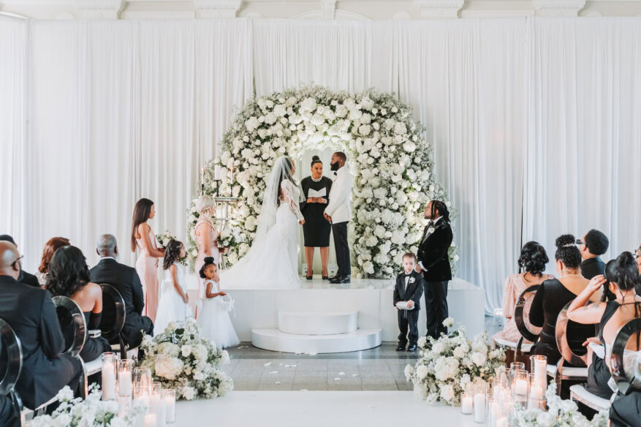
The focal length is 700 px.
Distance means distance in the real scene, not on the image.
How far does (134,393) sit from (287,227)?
15.6 feet

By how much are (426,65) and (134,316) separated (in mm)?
7460

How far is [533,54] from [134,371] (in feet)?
29.5

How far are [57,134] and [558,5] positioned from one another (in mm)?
8750

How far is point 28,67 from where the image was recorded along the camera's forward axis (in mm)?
11226

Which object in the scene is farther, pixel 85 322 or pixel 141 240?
pixel 141 240

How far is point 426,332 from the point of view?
8.57 meters

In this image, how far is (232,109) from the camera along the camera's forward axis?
11.7m

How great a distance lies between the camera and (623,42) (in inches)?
449

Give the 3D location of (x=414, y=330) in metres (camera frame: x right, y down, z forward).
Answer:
(1.09, 1.36, 8.12)

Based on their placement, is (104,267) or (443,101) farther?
(443,101)

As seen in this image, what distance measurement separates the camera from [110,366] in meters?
4.48

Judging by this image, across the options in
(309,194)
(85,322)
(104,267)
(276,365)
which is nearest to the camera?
(85,322)

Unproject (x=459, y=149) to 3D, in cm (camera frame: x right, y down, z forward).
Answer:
(234, -108, 1184)

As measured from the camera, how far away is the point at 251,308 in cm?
883

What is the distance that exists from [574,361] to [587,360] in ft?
0.31

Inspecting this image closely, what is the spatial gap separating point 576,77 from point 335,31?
13.1 ft

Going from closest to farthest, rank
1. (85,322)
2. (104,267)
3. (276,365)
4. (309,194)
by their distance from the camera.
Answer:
(85,322) → (104,267) → (276,365) → (309,194)

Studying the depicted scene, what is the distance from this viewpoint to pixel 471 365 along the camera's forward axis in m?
5.62

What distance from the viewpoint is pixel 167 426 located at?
508cm

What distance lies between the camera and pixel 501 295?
11.7m

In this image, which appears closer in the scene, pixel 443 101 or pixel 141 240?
pixel 141 240

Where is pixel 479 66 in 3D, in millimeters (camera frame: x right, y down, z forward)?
(2648, -2449, 11698)
